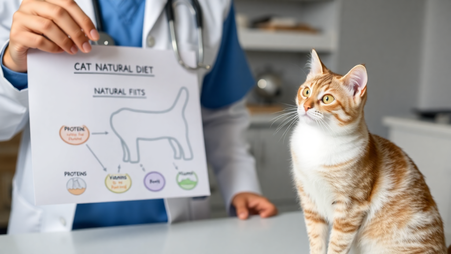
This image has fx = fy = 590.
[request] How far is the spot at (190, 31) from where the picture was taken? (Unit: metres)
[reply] Approximately 1.099 metres.
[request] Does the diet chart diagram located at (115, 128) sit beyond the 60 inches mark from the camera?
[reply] No.
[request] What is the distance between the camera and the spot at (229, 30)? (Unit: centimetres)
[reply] About 117.2 centimetres.
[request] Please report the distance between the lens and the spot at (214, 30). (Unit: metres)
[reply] Estimated at 1.122 metres.
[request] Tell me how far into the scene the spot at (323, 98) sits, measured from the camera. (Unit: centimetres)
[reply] Around 83.9 centimetres.
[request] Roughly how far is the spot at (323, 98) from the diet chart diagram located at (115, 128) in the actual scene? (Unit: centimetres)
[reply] approx 34.7 centimetres
